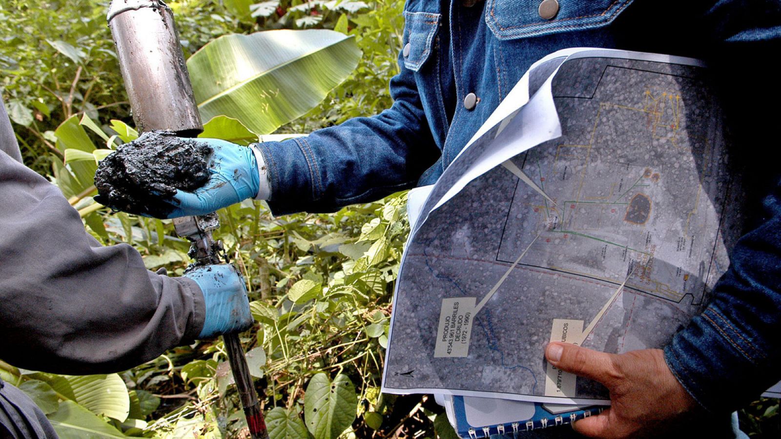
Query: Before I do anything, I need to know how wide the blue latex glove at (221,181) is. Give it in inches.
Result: Something like 3.5 in.
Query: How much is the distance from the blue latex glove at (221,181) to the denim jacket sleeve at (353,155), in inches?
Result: Straight line: 6.4 in.
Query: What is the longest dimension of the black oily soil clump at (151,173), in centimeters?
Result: 13.4 cm.
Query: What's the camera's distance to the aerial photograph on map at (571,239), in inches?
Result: The camera is 20.4 in from the aerial photograph on map at (571,239).
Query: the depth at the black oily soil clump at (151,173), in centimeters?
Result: Its depth is about 59.6 cm.
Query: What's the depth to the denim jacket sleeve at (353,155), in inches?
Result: Maybe 27.8 in.
